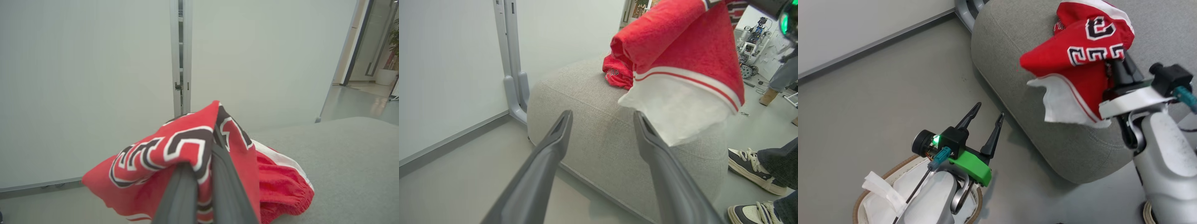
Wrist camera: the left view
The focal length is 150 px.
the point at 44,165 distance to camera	63.7 cm
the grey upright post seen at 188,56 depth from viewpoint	65.5 cm
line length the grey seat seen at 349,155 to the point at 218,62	56.4 cm
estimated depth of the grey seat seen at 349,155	42.4 cm
